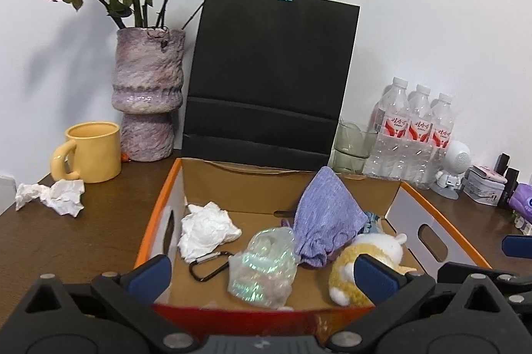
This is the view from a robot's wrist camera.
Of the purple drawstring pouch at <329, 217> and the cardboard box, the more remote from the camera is the cardboard box.
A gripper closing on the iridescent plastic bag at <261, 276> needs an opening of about 57mm.
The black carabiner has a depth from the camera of 286mm.
